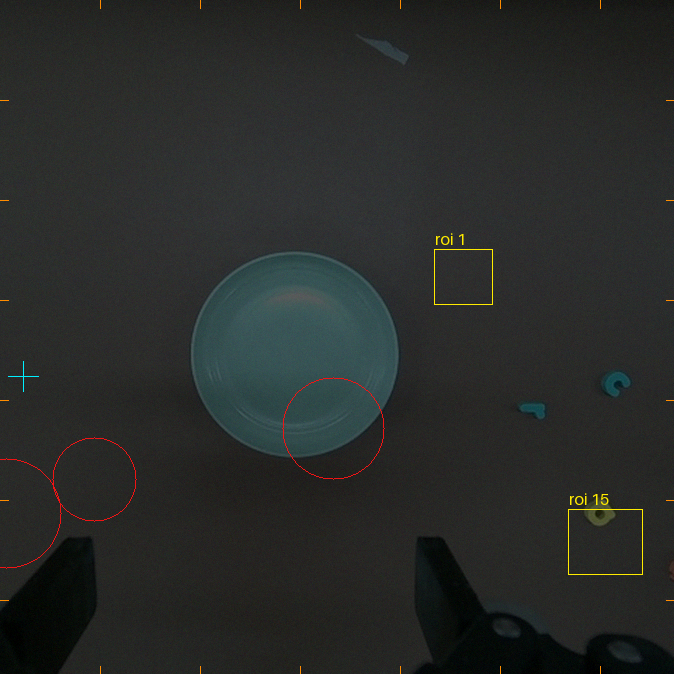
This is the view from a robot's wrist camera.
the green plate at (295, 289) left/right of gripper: Right
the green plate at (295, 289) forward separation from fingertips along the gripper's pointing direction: 38 centimetres
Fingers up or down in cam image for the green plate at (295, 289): Up
